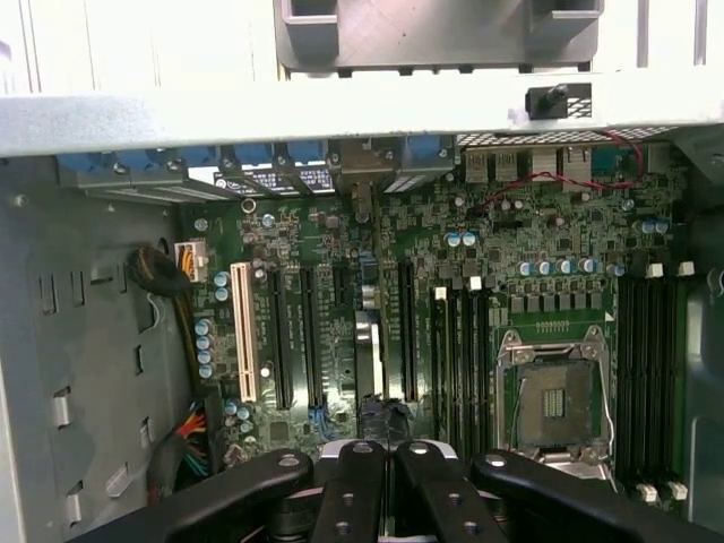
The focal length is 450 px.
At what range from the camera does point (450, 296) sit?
275 millimetres

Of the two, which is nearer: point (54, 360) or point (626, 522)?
point (626, 522)

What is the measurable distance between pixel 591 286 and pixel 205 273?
245mm

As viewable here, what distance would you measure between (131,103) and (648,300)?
1.005ft

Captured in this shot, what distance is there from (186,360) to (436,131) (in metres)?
0.224

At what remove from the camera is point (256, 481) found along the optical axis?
0.298ft

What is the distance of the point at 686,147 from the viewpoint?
228mm

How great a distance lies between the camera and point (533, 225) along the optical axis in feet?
0.928

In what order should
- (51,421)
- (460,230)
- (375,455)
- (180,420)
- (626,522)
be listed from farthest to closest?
(460,230) → (180,420) → (51,421) → (375,455) → (626,522)

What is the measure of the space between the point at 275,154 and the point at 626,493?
1.028 feet

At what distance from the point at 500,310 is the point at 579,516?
211 millimetres

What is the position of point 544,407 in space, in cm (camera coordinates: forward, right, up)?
(29.4, 12.2, -8.7)

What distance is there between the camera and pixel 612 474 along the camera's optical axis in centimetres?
30.0

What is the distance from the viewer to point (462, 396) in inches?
11.45

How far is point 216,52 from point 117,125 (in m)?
0.193

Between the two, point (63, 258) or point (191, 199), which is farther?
point (191, 199)

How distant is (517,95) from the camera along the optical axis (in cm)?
12.9

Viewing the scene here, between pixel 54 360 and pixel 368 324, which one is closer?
pixel 54 360

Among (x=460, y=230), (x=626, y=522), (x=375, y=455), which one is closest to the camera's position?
(x=626, y=522)

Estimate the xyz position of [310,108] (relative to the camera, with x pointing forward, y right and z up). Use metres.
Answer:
(0.127, -0.014, 0.048)

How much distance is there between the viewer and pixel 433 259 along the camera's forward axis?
11.16 inches

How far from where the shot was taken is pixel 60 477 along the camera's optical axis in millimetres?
161

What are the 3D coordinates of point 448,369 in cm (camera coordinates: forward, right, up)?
(28.8, 5.6, -6.0)
